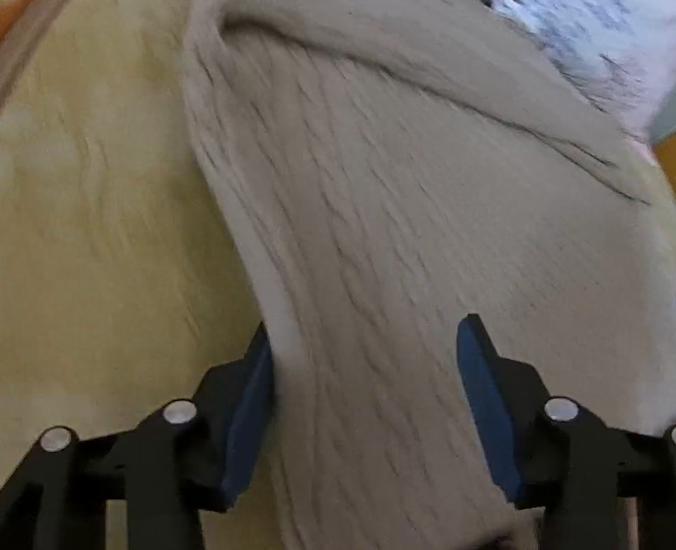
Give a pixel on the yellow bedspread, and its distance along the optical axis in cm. (74, 211), 10.9 cm
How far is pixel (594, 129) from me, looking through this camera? The camera sees pixel (594, 129) at a depth of 40.3 cm.
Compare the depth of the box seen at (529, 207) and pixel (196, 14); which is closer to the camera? The camera can't see the box from here.
